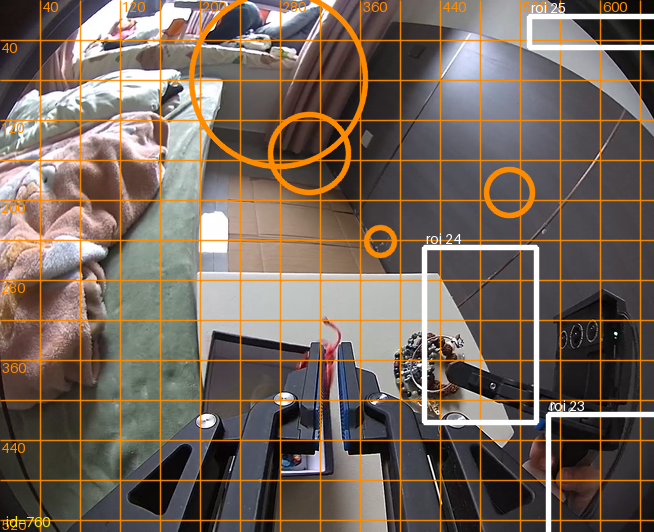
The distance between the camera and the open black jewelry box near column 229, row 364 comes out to 23.0 cm.
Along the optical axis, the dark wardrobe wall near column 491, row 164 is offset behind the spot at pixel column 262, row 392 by 42.0 cm.
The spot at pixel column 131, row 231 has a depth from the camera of 26.6 cm.
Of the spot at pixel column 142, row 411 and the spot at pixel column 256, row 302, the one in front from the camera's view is the spot at pixel column 142, row 411.
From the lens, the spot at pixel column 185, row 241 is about 30.8 cm away.
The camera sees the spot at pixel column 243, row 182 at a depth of 116.9 cm.
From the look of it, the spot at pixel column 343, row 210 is 134.2 cm from the camera.
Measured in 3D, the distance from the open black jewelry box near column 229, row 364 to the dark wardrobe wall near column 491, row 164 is 90.2 cm.
